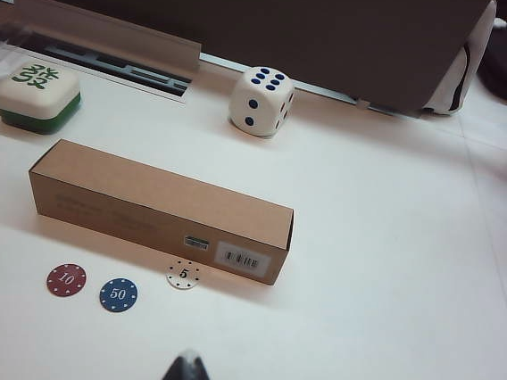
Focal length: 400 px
- What forward advance puts the fingertips level with the red chip near column 66, row 278? Tell me briefly.
- The red chip near column 66, row 278: 26.0 centimetres.
- How far apart are the fingertips and the box near column 160, row 208? Tell me briefly.
- approx 34.8 centimetres
- Which way, and how far, should the hand shift sideways to be centered on the white chip near column 184, row 275? Tell me briefly.
- Roughly 4.5 centimetres to the left.
